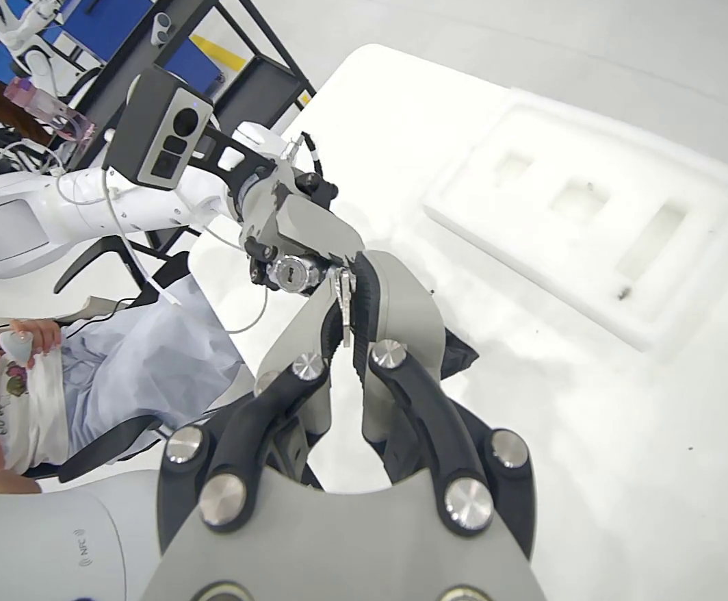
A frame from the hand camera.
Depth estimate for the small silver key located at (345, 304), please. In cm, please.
11.7
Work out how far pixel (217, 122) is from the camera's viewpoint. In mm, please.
1213
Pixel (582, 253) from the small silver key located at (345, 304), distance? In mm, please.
350
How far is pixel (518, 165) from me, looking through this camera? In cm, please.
40.7
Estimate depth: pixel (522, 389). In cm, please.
37.9
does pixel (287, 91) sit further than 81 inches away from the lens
No.
